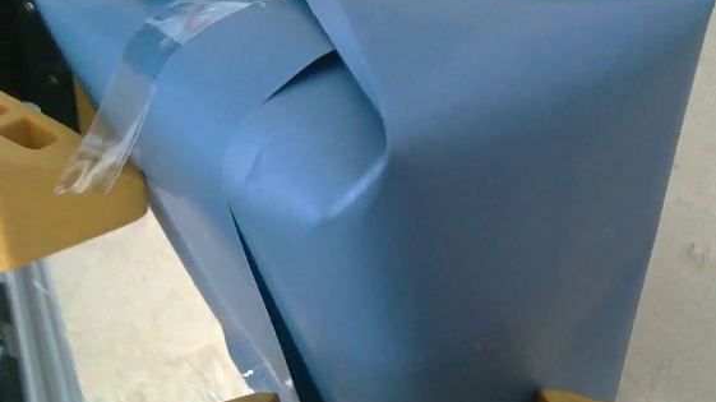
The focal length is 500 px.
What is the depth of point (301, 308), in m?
0.068
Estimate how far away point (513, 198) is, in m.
0.068
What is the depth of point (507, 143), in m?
0.063
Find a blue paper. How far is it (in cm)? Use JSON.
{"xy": [406, 160], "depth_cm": 5.5}
